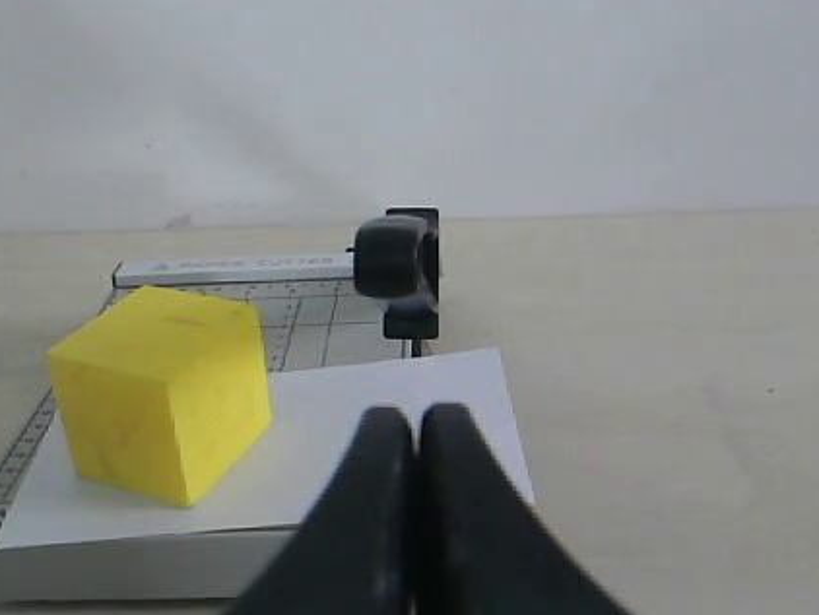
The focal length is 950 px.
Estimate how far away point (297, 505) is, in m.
0.380
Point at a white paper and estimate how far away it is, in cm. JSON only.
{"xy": [278, 480], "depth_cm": 39.5}
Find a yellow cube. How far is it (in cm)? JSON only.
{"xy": [162, 379], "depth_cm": 36.2}
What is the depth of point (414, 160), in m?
0.682
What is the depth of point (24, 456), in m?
0.421
